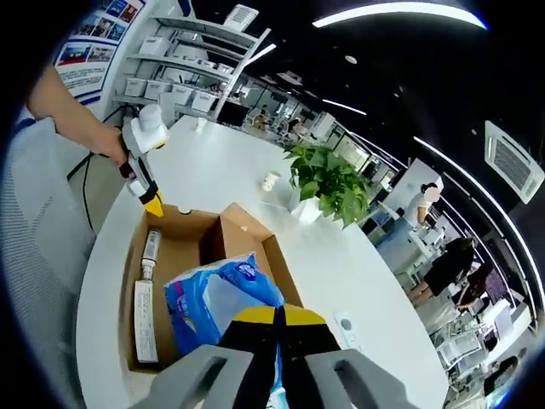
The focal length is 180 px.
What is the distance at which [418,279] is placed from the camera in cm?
208.7

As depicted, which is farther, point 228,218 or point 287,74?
point 287,74

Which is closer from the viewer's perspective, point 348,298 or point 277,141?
point 348,298

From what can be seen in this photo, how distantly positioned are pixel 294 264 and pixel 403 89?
3.720 meters

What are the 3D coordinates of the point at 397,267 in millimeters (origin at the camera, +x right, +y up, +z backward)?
(2103, -858, -2630)

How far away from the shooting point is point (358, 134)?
5.439 meters

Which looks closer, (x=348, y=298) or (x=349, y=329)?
(x=349, y=329)

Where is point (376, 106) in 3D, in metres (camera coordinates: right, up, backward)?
(2.571, 2.971, -3.539)

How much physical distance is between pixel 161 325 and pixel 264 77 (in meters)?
6.894

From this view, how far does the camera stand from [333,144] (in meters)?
5.960

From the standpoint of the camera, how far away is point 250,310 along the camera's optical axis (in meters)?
0.096

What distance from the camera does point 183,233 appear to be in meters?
0.351

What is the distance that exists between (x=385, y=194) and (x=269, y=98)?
5142 mm

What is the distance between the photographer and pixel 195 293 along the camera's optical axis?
112 mm

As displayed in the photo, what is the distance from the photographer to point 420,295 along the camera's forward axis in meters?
1.833

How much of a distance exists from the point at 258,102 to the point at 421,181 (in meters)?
5.960

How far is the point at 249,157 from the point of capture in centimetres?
103.7

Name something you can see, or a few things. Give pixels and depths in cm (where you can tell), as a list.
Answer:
- grey chair (34,222)
- box (163,247): 31.9 cm
- soft blue-and-white plastic pack (217,299): 11.4 cm
